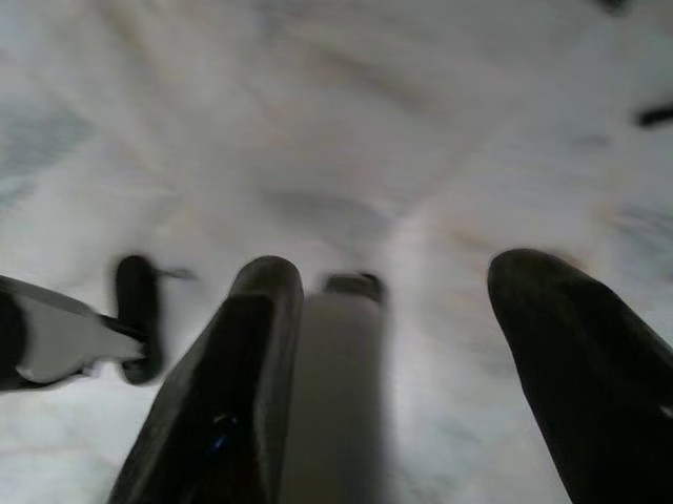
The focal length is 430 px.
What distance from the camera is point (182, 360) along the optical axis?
0.066 metres

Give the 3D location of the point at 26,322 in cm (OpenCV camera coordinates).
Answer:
(-24.6, 6.2, 33.8)

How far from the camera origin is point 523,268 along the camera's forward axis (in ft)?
0.292

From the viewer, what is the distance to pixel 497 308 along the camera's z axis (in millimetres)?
97

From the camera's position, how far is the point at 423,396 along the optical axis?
1.981 feet

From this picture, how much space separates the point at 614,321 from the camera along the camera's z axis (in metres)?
0.066

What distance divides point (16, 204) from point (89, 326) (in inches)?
13.85

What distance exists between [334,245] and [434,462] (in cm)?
34.3

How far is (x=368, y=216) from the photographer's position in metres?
0.621

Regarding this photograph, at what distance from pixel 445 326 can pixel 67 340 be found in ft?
1.510

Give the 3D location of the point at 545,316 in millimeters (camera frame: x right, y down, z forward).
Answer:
(38, 13, 76)

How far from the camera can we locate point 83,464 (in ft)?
2.119

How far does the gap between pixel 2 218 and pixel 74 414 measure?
1.052 feet

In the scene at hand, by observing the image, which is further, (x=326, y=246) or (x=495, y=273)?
(x=326, y=246)

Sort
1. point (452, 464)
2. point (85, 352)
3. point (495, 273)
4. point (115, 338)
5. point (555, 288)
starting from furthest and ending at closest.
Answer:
1. point (452, 464)
2. point (115, 338)
3. point (85, 352)
4. point (495, 273)
5. point (555, 288)

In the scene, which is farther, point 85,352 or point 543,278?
point 85,352

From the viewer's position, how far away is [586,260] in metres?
0.612

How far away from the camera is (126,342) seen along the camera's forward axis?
51.2 centimetres

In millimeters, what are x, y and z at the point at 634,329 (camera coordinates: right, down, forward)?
(46, 13, 65)

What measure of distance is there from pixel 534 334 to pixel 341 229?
21.50 inches

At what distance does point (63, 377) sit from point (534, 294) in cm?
44.5

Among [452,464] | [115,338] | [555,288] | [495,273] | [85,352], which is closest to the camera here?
[555,288]
